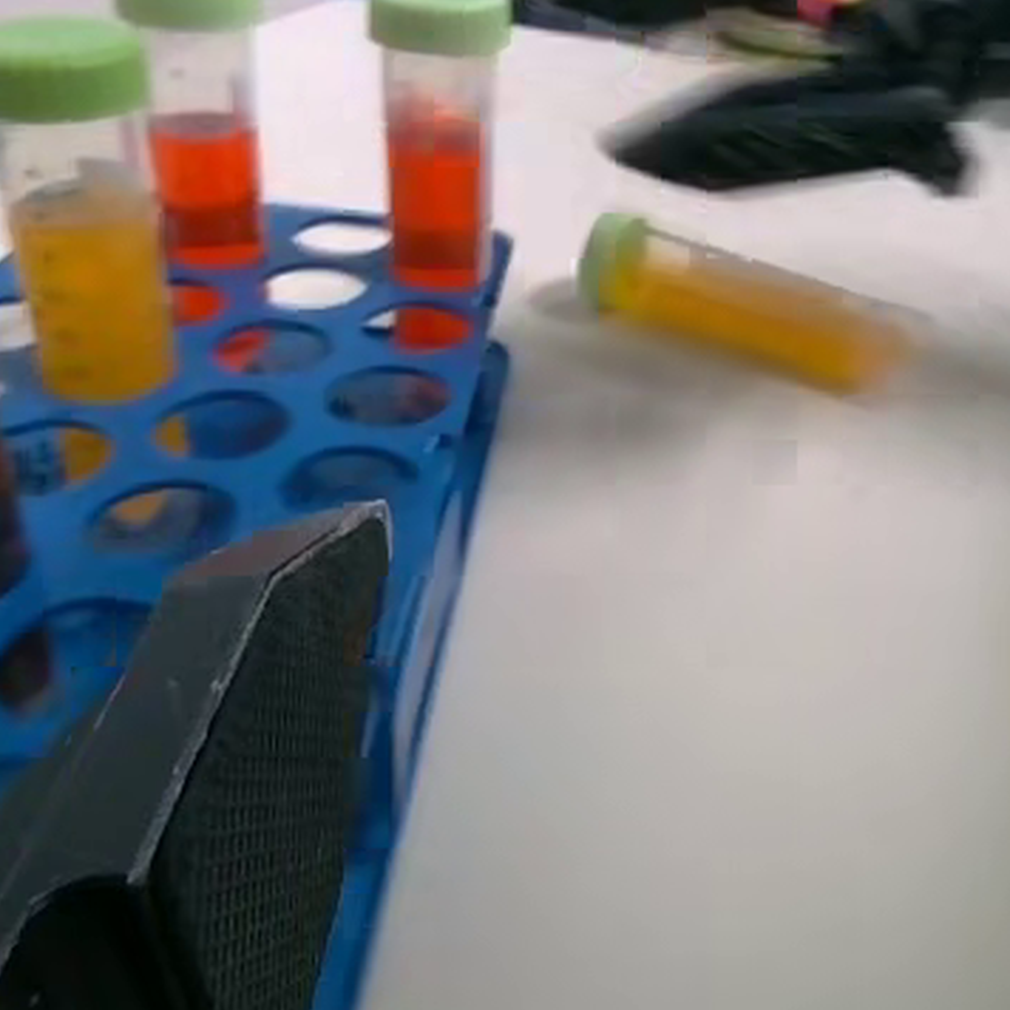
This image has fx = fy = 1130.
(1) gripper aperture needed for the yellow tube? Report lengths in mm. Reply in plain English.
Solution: To grasp the yellow tube, the gripper must open about 33mm.
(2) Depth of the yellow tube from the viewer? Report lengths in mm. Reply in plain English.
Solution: The yellow tube is at a depth of 370mm.
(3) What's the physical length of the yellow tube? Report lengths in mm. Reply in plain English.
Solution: The actual length of the yellow tube is close to 110mm.
